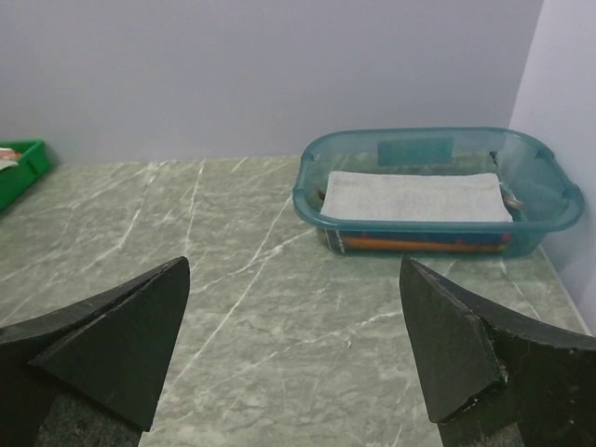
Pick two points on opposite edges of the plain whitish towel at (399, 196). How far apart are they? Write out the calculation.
Actual size ≈ 25.1 cm
Edge pixels: (326, 196), (501, 198)
Apparent size = √((501 − 326)² + (198 − 196)²) = 175 px
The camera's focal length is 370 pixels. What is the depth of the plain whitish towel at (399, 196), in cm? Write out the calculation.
Depth = focal length × actual size ÷ apparent size = 370 × 25.1 ÷ 175 = 53.1 cm
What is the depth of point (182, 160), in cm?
78.6
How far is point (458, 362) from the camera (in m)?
0.091
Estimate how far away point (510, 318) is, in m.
0.084
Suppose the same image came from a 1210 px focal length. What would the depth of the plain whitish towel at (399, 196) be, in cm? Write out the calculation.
Depth = focal length × actual size ÷ apparent size = 1210 × 25.1 ÷ 175 = 173.5 cm
